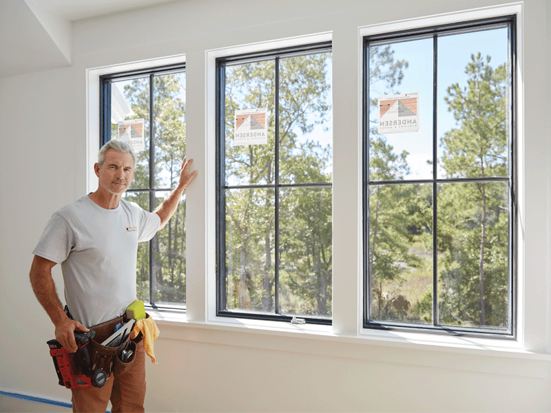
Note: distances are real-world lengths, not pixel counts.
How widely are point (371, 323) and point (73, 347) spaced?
1.52 m

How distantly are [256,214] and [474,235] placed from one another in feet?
4.10

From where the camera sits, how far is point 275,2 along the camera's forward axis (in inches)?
92.3

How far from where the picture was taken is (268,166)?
2495mm

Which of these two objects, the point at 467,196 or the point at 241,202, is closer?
the point at 467,196

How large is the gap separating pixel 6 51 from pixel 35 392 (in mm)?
2496

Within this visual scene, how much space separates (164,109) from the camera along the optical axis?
275 centimetres

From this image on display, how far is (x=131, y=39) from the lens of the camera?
270 centimetres

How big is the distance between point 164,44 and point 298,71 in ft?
2.99

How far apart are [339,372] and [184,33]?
2.27 meters

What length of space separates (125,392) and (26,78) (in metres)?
2.40

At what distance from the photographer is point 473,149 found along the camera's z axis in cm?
208

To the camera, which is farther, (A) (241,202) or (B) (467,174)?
(A) (241,202)

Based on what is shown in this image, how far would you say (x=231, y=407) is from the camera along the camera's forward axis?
2427 mm

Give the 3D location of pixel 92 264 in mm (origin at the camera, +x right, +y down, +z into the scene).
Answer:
(-911, 290, 1992)

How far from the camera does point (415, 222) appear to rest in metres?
2.17

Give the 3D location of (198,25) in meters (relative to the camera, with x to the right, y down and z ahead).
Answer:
(-0.49, -1.15, 2.53)

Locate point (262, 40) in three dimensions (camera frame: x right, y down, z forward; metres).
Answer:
(-0.08, -0.99, 2.36)

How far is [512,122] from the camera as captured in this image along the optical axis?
2015 mm

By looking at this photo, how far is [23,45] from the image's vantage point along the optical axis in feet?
9.17
